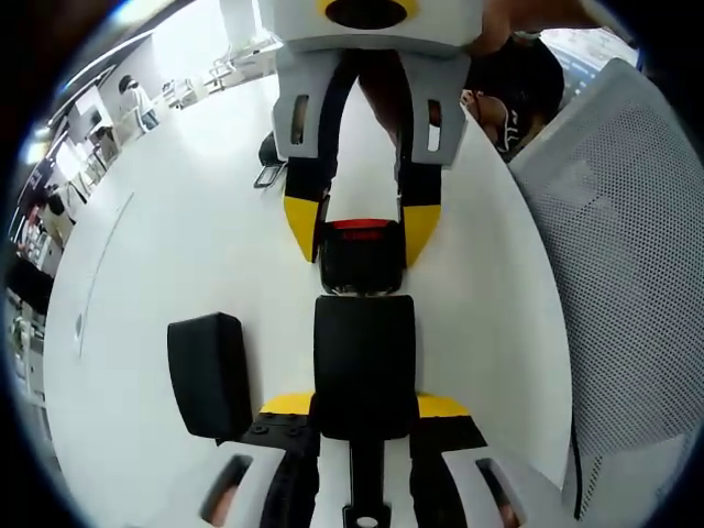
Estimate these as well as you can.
> Say the depth of the point at (539,253). Answer in cm.
16.3 cm
> Give the depth of the point at (495,303) relative to the camera. Answer in cm.
14.7 cm
> How far back from the lens is the point at (485,150)? Answer in cm.
21.9 cm
> Relative to the camera, is the point at (393,180) nearer than the point at (223,131)? True or false?
true
> How far into the scene is the point at (180,257), counting from the camera? Answer in cm.
16.5 cm
